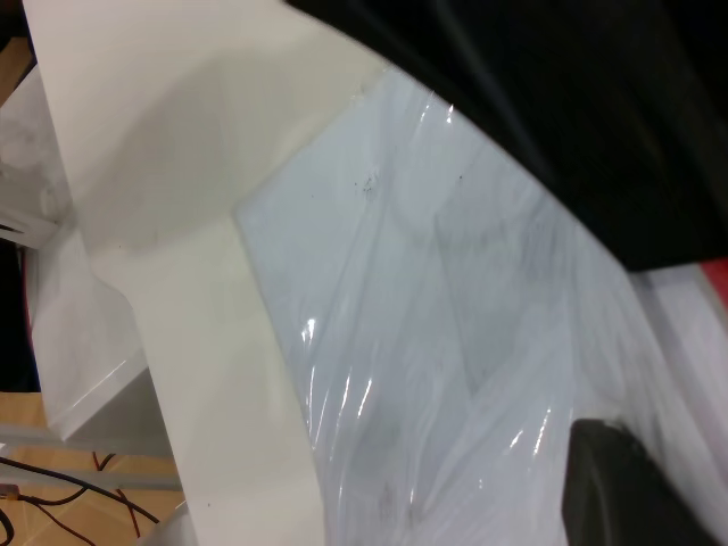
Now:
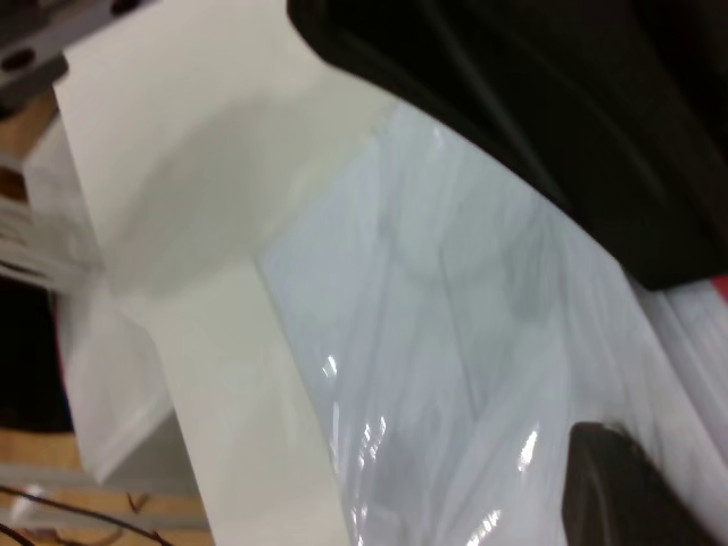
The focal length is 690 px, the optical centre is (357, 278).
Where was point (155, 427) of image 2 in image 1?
[124, 387]
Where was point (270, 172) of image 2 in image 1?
[256, 129]
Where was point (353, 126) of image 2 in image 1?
[345, 85]
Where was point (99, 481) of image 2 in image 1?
[63, 438]
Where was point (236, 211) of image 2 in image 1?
[218, 168]
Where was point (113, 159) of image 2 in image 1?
[90, 109]
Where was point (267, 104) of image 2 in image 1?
[256, 57]
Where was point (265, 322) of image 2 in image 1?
[245, 285]
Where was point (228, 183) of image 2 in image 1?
[211, 139]
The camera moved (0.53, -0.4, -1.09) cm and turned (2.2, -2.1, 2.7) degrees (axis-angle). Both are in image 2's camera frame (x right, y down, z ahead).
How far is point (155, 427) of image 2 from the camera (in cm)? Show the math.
In image 1: (124, 387)
Lens distortion: small
With the camera's turn undone = (124, 387) rotated by (-2.2, 2.1, -2.7) degrees = (156, 423)
Parallax in y = 423 - 427 = -4 px, too small to triangulate
Depth: about 83.4 cm
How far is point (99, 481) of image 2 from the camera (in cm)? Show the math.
In image 1: (63, 438)
Lens distortion: small
With the camera's turn undone = (63, 438) rotated by (-2.2, 2.1, -2.7) degrees = (98, 477)
Parallax in y = 477 - 481 = -4 px, too small to triangulate
Depth: about 87.5 cm
